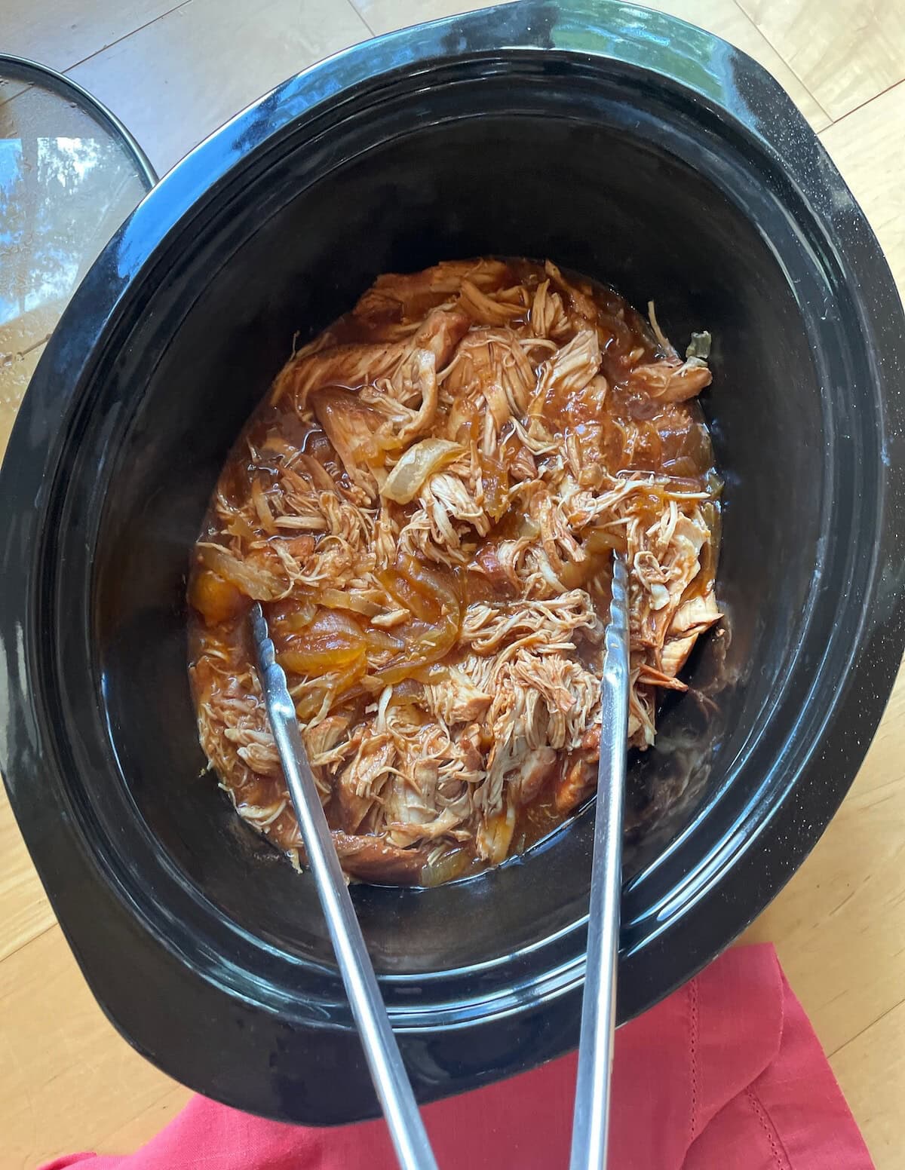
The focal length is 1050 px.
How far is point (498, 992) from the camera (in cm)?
32.1
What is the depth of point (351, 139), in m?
0.343
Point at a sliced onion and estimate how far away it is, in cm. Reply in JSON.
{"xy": [241, 574], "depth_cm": 39.4}
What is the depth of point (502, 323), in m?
0.415
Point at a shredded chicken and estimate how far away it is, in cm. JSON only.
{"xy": [455, 559], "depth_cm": 39.6}
